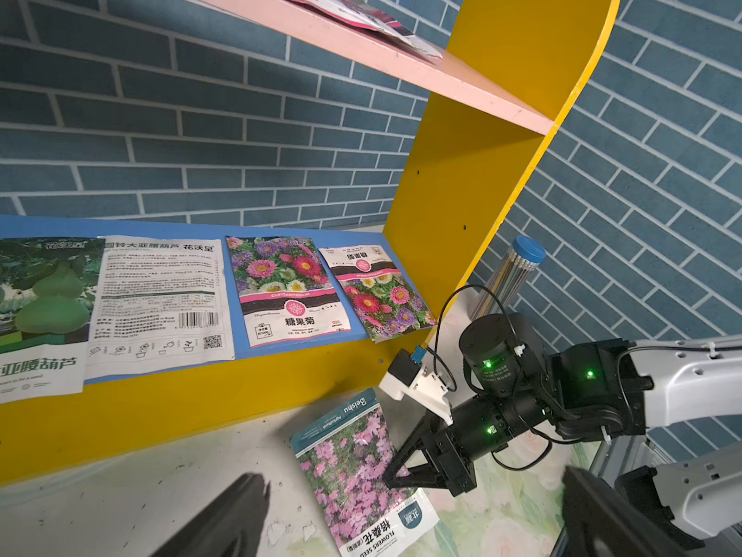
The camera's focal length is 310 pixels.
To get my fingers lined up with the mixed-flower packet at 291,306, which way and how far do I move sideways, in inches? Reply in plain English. In the left-right direction, the mixed-flower packet at 291,306 is displaced from the claw by 5.7 inches left.
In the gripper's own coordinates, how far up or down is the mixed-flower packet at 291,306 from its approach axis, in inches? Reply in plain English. The up/down offset of the mixed-flower packet at 291,306 from the tool axis, in the gripper's own frame, is 3.4 inches down.
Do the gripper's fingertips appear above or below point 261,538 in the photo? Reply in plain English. The gripper's fingertips appear above point 261,538 in the photo.
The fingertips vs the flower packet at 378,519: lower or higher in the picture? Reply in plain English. The fingertips are higher in the picture.
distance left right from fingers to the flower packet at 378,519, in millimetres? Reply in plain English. The off-center distance of the flower packet at 378,519 from the gripper centerline is 41 millimetres left.
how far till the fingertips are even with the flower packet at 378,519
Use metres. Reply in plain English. Projected onto the approach axis, the distance from the fingertips to the flower packet at 378,519 comes to 0.156 metres.
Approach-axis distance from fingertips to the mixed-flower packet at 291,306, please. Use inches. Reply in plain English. In the gripper's forward direction, the gap from the tips to the mixed-flower packet at 291,306 measures 10.4 inches.
